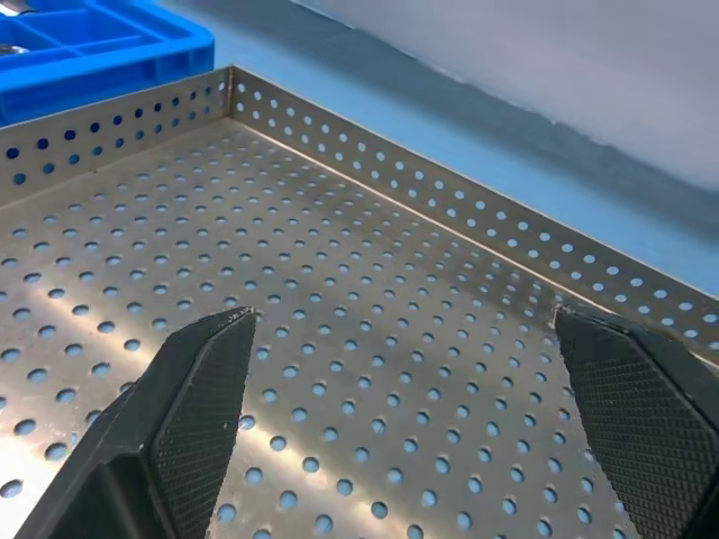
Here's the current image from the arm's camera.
am i right that the point at (x=249, y=515) is further from camera than the point at (x=239, y=341)
(yes/no)
Yes.
Point to the perforated floor, then give the depth in inches. (Use "missing" if it's out of view.)
(x=371, y=292), 10 inches
